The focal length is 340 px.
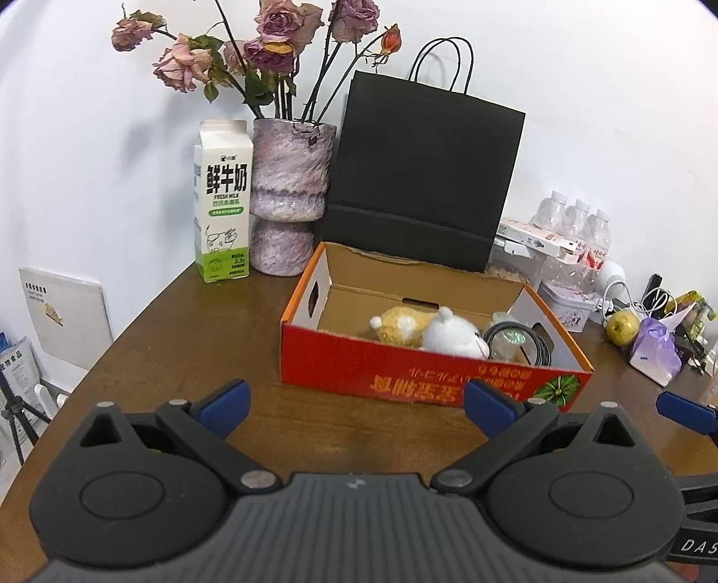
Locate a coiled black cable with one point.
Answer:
(521, 343)

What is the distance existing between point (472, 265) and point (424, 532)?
0.486 meters

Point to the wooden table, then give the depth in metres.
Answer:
(189, 341), 0.343 metres

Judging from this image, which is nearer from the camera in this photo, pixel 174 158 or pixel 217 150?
pixel 217 150

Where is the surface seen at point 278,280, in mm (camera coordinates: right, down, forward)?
(-121, -29, 507)

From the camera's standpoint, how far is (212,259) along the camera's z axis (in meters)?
0.450

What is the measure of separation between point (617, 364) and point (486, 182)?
38.9cm

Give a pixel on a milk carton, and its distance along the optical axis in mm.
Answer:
(222,202), 418 mm

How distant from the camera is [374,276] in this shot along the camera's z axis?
49.8 centimetres

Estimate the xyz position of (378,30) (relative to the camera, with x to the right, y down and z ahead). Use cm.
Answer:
(3.7, -45.0, 42.6)

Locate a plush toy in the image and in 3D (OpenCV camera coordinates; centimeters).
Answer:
(431, 332), at (6.6, 3.0, 29.3)

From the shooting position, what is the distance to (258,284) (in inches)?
19.07

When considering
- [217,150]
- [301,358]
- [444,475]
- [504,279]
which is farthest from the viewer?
[504,279]

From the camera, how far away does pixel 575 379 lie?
290mm

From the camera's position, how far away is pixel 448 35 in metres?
0.423

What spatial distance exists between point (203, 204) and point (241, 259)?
10.7cm

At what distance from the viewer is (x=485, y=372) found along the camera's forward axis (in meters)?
0.288

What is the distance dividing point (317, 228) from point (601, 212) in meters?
0.556

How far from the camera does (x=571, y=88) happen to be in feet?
1.441

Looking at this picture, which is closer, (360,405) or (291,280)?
(360,405)

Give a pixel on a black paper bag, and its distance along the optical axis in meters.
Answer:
(426,180), 0.444 meters

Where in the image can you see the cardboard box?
(422, 381)

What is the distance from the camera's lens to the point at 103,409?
7.3cm
